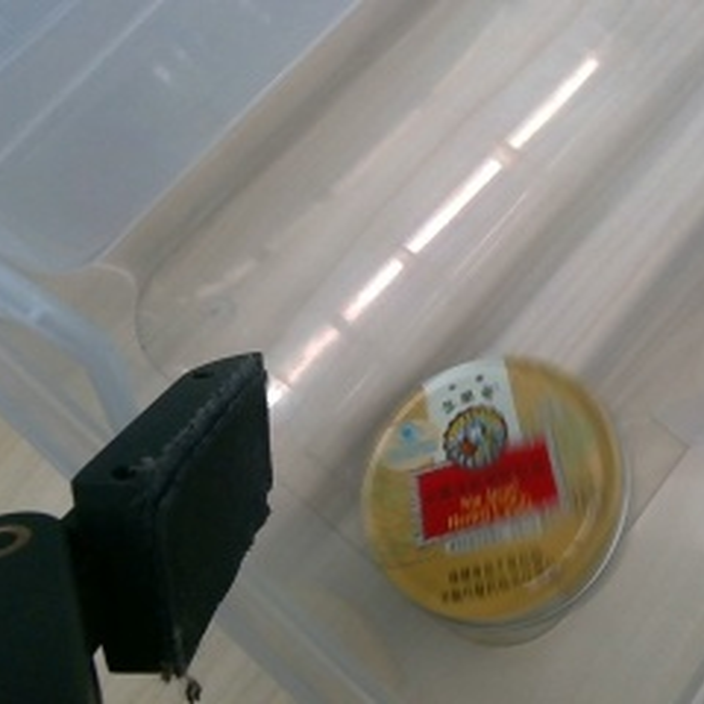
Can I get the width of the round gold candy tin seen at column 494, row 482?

The round gold candy tin seen at column 494, row 482: about 7.7 centimetres.

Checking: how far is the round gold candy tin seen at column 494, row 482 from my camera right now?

The depth is 17.9 centimetres.

